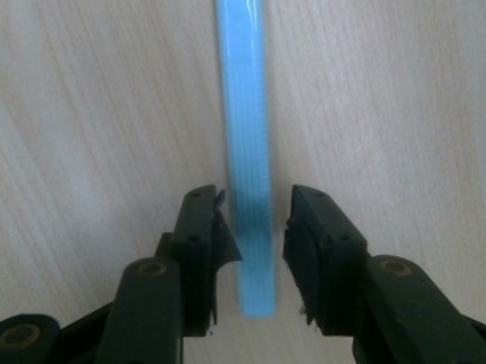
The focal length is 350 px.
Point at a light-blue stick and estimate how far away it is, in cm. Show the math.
Location: (241, 75)
Edge pixels: (228, 159), (267, 156)
Size in pixels = sqrt((267 - 228)^2 + (159 - 156)^2) = 39 px
Actual size ≈ 1.3 cm
Depth = focal length * actual size / size in pixels = 350 * 1.3 / 39 = 11.7 cm
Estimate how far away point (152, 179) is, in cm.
12.2
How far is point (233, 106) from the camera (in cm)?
11.0
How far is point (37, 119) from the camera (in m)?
0.116
